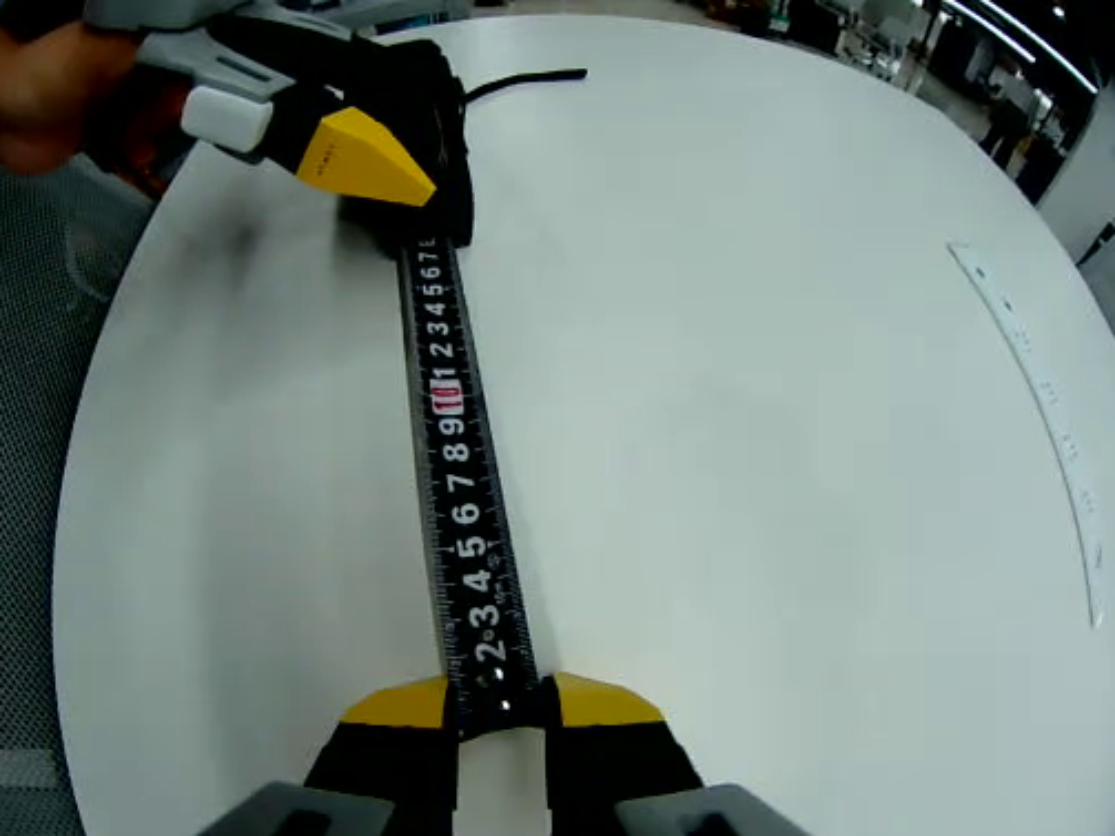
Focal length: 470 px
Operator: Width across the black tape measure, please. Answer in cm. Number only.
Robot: 2.2
